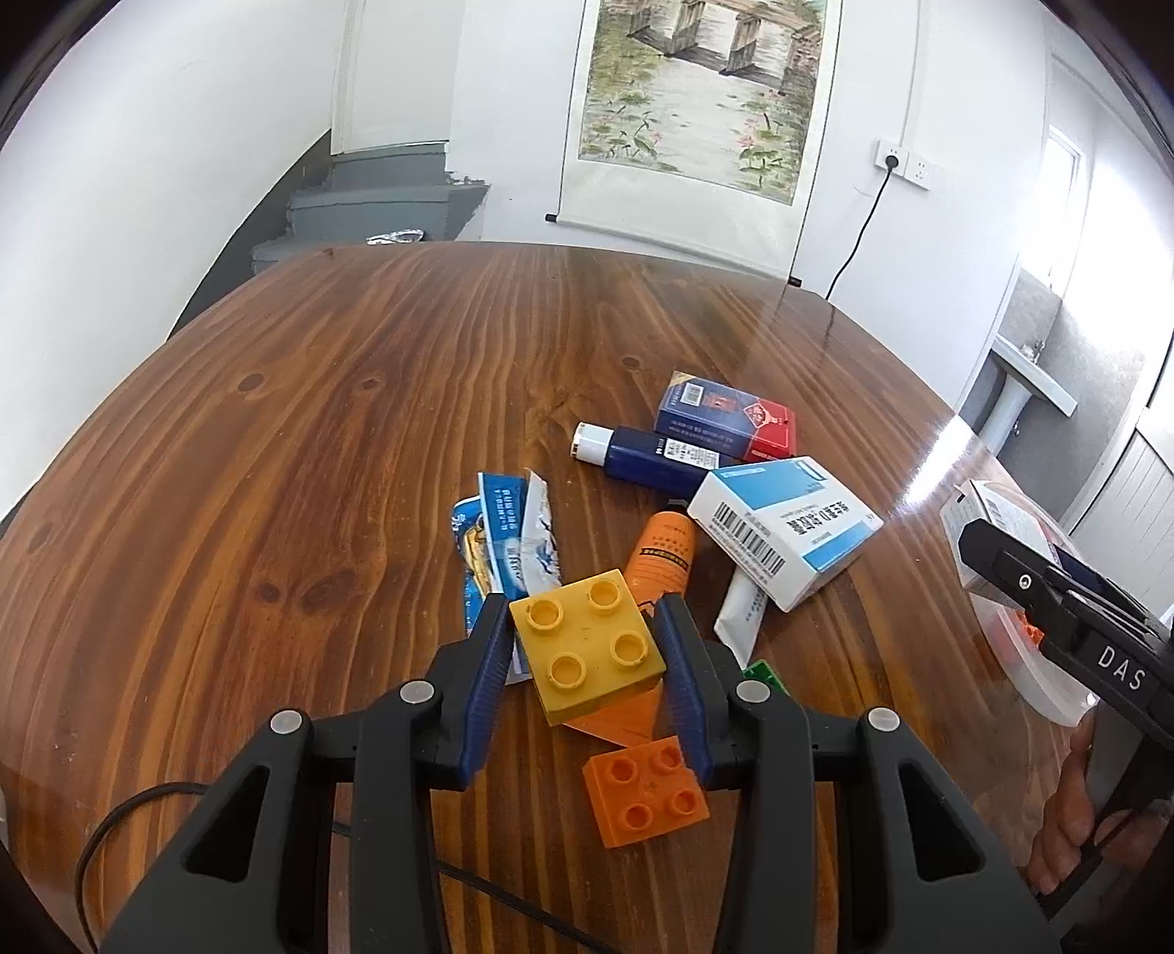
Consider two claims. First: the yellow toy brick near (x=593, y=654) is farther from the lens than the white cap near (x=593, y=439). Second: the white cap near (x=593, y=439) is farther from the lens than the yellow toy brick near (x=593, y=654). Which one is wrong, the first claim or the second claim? The first claim.
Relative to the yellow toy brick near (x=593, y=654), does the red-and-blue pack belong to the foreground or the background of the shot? The background.
